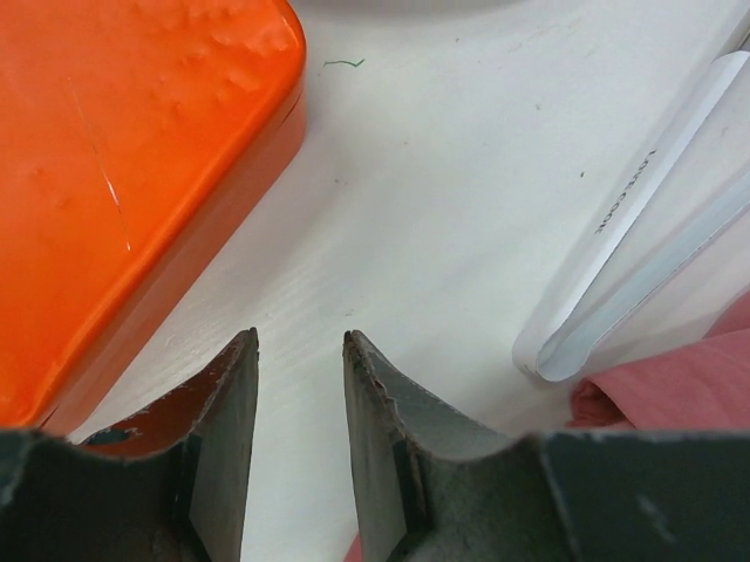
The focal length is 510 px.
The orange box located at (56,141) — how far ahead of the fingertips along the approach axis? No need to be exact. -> 45 millimeters or so.
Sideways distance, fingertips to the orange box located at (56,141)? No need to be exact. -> 71 millimeters to the left, more or less.
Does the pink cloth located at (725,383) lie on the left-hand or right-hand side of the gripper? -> Right, I think.
